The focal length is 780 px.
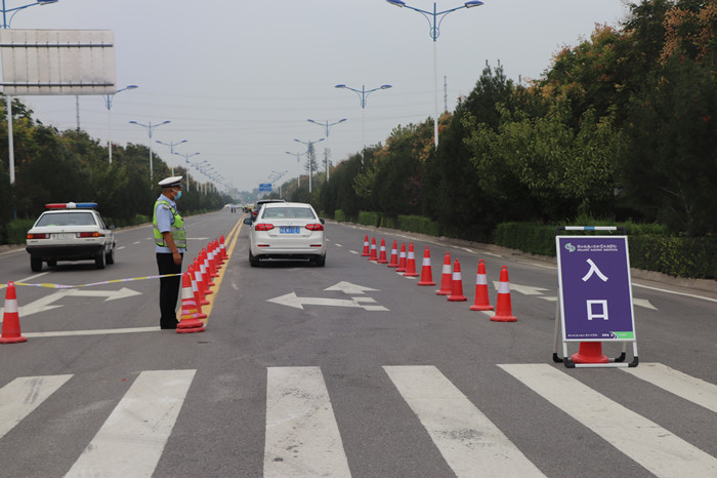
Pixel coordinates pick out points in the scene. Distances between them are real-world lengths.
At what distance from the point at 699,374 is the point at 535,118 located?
2140cm

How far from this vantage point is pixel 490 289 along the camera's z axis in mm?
14953

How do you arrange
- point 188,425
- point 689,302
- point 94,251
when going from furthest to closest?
point 94,251 > point 689,302 > point 188,425

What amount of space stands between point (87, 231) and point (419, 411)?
606 inches

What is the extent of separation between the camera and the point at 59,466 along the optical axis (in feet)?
15.1

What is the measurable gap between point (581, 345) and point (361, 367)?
2208mm

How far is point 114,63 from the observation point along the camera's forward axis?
1193 inches

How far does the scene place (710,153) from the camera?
15.1 meters

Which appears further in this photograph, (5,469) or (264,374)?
(264,374)

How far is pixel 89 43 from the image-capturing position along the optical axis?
30.1 m

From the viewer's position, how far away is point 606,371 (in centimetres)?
741

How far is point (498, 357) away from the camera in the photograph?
802 cm

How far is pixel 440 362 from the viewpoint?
7.73 metres

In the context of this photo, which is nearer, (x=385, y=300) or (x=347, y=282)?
(x=385, y=300)

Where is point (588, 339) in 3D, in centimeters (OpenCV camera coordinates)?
(218, 95, 737)

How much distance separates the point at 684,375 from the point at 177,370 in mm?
4723

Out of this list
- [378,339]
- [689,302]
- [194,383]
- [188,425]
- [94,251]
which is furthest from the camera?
[94,251]

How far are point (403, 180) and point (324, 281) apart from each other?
105 ft

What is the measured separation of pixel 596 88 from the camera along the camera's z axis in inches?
1286

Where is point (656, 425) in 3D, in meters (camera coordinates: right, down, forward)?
(2.08, 1.30, 5.45)

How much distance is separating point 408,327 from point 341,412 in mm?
4309

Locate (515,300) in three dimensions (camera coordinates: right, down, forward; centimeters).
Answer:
(267, 103, 1320)

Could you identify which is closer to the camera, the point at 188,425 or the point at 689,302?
the point at 188,425
